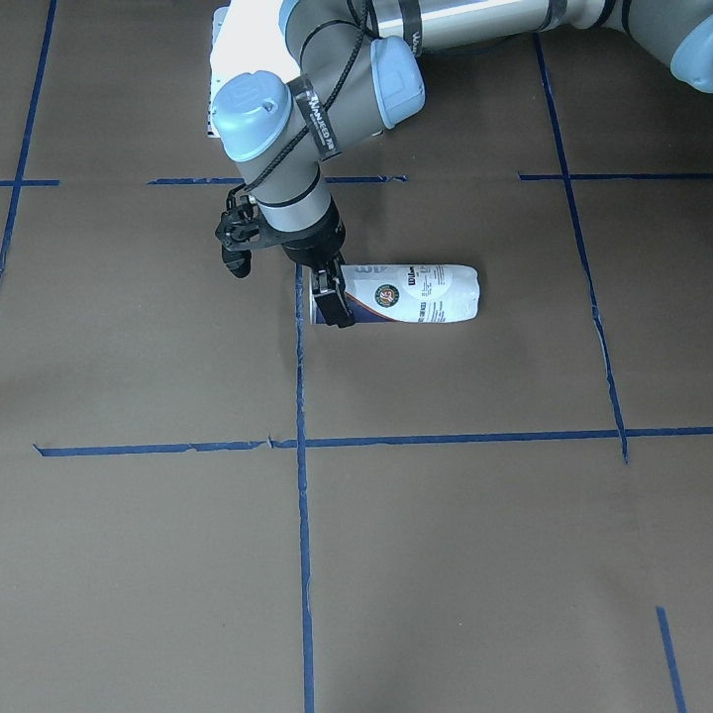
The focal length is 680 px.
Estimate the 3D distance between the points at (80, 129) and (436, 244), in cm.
55.3
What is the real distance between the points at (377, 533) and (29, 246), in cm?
60.1
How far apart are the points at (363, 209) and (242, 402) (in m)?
0.333
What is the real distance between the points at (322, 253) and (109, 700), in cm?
52.5
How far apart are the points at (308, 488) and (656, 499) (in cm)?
41.7
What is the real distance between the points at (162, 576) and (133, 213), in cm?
49.8
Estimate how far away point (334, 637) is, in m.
0.749
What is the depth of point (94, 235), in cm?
94.0
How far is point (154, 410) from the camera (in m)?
0.842
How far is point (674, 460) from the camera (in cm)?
84.7
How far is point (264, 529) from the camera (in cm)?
78.9
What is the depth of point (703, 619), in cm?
77.1
